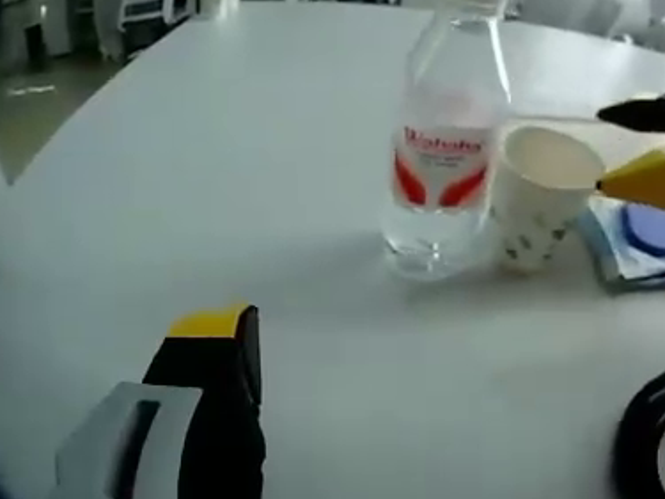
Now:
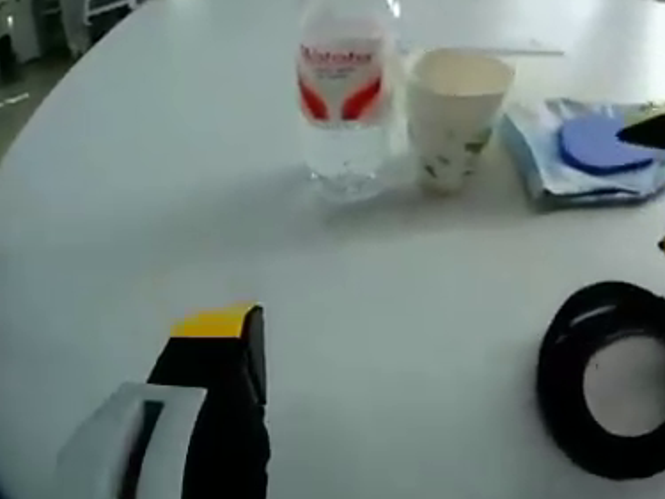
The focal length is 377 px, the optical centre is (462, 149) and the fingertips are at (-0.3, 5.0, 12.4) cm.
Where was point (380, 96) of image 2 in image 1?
[481, 186]
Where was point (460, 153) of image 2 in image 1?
[545, 239]
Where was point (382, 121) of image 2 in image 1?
[476, 207]
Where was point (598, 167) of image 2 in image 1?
[660, 249]
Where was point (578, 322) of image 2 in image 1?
[653, 402]
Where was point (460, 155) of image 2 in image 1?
[545, 240]
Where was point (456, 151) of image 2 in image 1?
[542, 237]
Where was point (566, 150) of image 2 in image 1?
[632, 231]
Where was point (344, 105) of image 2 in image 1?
[444, 192]
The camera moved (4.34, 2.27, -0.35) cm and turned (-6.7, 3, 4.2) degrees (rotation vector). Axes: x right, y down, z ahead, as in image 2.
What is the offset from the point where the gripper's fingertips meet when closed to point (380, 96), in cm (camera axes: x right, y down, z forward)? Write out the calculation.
Same point in image 1: (481, 186)
Lens distortion: small
Without the rotation = (481, 186) rotated by (6.7, -3, -4.2) degrees = (462, 141)
Shift in x = 462 − 380 = 82 px
Pixels from centre = 462 − 462 = 0 px
Depth = (focal length × move right − pixels from centre × move ahead) ÷ shift = (377 × 4.34 − 0 × (-0.35)) ÷ 82 = (1636.18 − 0) ÷ 82 = 1636.18 ÷ 82 = 20.0 cm
Right of the camera ≈ -4.5 cm
Down from the camera ≈ -2.8 cm
From the fingertips = (right, down, depth) − fingertips = (-4.5, -2.8, 20.0) − (-0.3, 5.0, 12.4) = (-4.2, -7.8, 7.6) cm
If I closed now, would that point be between the fingertips? no
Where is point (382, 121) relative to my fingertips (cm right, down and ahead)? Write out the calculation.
Same point in image 1: (476, 207)
Lens distortion: small
Without the rotation = (476, 207) rotated by (6.7, -3, -4.2) degrees = (459, 162)
Shift in x = 459 − 382 = 77 px
Pixels from centre = 459 − 462 = -3 px
Depth = (focal length × move right − pixels from centre × move ahead) ÷ shift = (377 × 4.34 − (-3) × (-0.35)) ÷ 77 = (1636.18 − 1.05) ÷ 77 = 1635.13 ÷ 77 = 21.2 cm
Right of the camera = (x − centre x) × depth ÷ focal length = (382 − 462) × 21.2 ÷ 377 = -4.5 cm
Down from the camera = (y − centre y) × depth ÷ focal length = (121 − 149) × 21.2 ÷ 377 = -1.6 cm
From the fingertips = (right, down, depth) − fingertips = (-4.5, -1.6, 21.2) − (-0.3, 5.0, 12.4) = (-4.2, -6.6, 8.8) cm
If I closed now, would that point be between the fingertips? no
